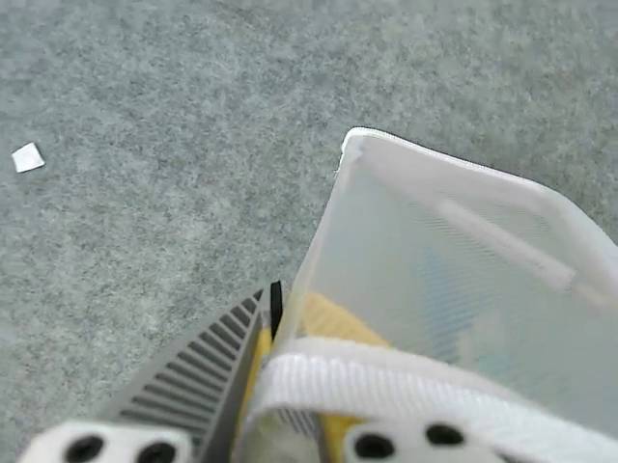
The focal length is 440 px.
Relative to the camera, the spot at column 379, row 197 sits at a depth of 179 mm.
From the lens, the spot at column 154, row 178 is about 234 mm away.
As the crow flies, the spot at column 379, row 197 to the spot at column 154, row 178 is 123 mm.
